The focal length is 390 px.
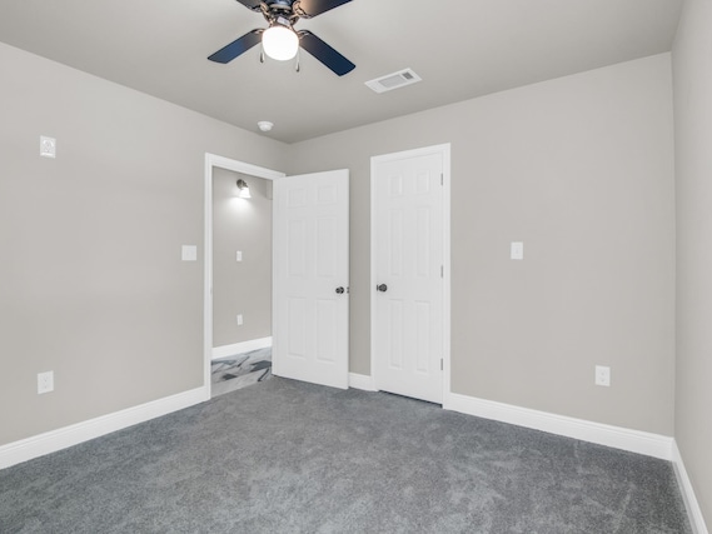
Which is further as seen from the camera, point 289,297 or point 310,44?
point 289,297

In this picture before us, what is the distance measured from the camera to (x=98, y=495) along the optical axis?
1966 millimetres

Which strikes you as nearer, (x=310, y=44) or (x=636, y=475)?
(x=310, y=44)

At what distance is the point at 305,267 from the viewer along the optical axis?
3.88 m

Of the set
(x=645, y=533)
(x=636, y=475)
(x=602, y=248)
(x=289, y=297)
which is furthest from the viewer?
(x=289, y=297)

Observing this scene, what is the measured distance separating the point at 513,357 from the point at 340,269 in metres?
1.64

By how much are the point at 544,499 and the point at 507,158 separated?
220 cm

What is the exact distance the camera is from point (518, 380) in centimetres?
290

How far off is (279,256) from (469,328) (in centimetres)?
202

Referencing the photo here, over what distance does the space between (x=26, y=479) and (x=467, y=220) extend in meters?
3.24

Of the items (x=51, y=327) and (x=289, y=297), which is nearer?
(x=51, y=327)

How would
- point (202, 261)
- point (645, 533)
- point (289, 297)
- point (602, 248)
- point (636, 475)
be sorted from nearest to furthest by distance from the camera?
point (645, 533), point (636, 475), point (602, 248), point (202, 261), point (289, 297)

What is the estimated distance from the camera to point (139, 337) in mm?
2906

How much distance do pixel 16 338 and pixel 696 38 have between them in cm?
382

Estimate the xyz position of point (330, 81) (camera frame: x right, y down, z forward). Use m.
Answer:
(-0.18, -1.30, 2.74)

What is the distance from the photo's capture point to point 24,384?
232 centimetres

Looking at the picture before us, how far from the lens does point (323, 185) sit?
149 inches

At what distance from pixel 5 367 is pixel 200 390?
4.50 ft

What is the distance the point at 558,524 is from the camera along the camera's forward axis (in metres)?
1.79

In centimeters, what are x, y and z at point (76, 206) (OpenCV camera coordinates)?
(-186, -40, 257)

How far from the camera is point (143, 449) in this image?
2.46 meters

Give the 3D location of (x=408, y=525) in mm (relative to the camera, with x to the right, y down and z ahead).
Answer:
(235, 1164, 1773)

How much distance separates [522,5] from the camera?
1962 mm
